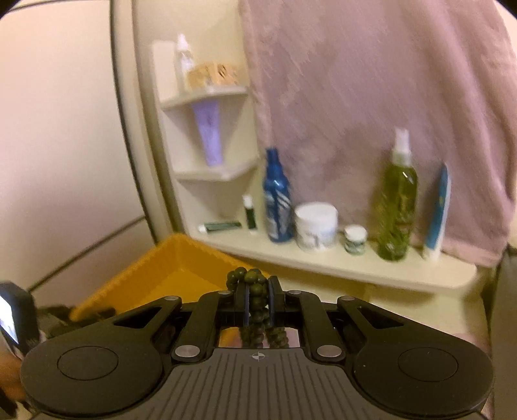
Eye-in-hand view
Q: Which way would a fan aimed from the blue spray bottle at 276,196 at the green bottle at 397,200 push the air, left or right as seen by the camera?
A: right
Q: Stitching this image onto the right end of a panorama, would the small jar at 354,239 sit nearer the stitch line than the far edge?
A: no
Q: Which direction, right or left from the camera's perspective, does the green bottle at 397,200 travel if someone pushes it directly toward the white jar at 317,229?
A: left
